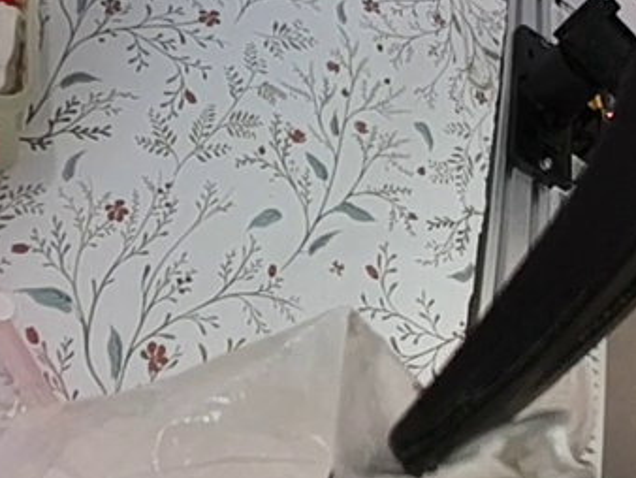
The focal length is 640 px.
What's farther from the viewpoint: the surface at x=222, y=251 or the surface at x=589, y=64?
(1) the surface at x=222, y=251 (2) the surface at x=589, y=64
(2)
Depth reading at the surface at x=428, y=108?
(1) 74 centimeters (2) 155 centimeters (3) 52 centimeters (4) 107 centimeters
(3)
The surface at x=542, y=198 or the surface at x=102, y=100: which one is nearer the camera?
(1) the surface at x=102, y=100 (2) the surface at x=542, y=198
(1)
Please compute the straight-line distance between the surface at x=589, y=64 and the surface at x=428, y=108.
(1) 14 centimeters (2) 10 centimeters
(1)
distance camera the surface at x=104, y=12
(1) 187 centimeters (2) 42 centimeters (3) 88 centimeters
(2)
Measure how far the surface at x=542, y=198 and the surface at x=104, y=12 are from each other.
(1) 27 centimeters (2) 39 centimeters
(2)
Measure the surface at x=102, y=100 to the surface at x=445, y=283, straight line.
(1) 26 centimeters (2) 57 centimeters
(1)
